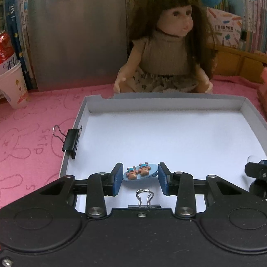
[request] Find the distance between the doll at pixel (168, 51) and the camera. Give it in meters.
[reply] The depth is 0.240 meters.
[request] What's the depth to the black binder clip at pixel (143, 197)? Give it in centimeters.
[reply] Roughly 16.0 centimeters from the viewpoint.
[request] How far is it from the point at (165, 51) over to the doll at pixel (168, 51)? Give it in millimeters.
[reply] Straight line: 8 millimeters.
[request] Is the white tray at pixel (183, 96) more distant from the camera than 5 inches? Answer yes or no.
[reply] yes
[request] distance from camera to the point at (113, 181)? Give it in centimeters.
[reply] Roughly 10.6 centimeters.
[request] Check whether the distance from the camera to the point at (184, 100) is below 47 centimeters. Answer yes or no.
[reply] yes
